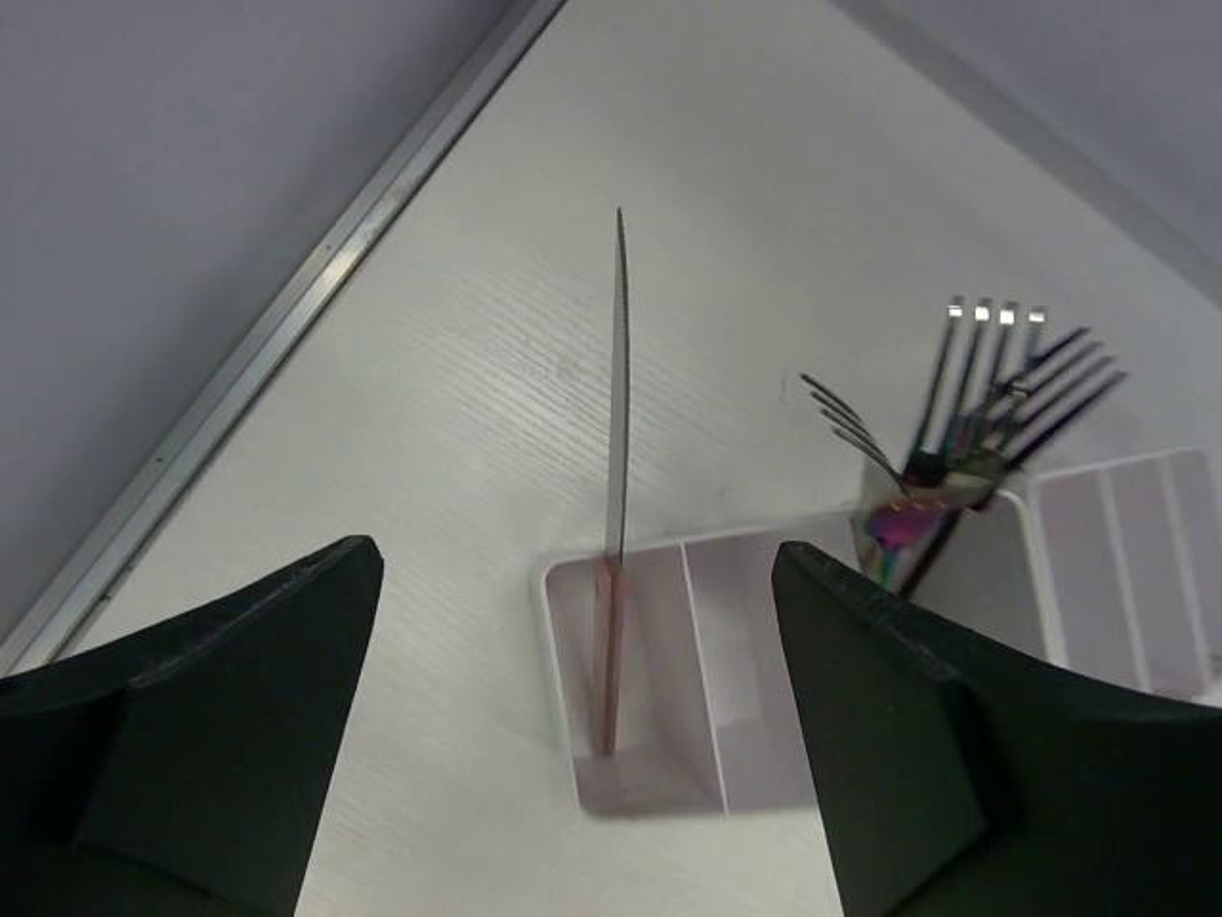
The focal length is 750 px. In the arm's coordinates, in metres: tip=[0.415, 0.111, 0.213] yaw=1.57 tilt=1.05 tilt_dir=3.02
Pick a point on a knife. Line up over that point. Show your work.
Knife: pixel (615, 381)
Where the gripper would land: (502, 569)
Error right in the image ≈ 0.050 m
Error up in the image ≈ 0.087 m
Image right, in the arm's axes = (cos(yaw), sin(yaw)) = (cos(1.57), sin(1.57)) = (0.001, 1.000)
Image up, in the arm's axes = (-sin(yaw), cos(yaw)) = (-1.000, 0.001)
Move = error right * image right + error up * image up = 0.050 * (0.001, 1.000) + 0.087 * (-1.000, 0.001) = (-0.087, 0.050) m
Goal = tip + move = (0.415, 0.111) + (-0.087, 0.050) = (0.328, 0.161) m
Length of the move = sqrt((-0.087)^2 + 0.050^2) = 0.100 m
Lined up to begin with (within 0.02 m)? 0.100 >= 0.02, so no
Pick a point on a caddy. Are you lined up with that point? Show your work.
Caddy: pixel (673, 660)
Where the gripper would land: (502, 569)
Error right in the image ≈ 0.057 m
Error up in the image ≈ -0.033 m
Image right, in the arm's axes = (cos(yaw), sin(yaw)) = (cos(1.57), sin(1.57)) = (0.001, 1.000)
Image up, in the arm's axes = (-sin(yaw), cos(yaw)) = (-1.000, 0.001)
Move = error right * image right + error up * image up = 0.057 * (0.001, 1.000) + (-0.033) * (-1.000, 0.001) = (0.033, 0.057) m
Goal = tip + move = (0.415, 0.111) + (0.033, 0.057) = (0.448, 0.168) m
Length of the move = sqrt(0.033^2 + 0.057^2) = 0.066 m
Lined up (within 0.02 m)? 0.066 >= 0.02, so no
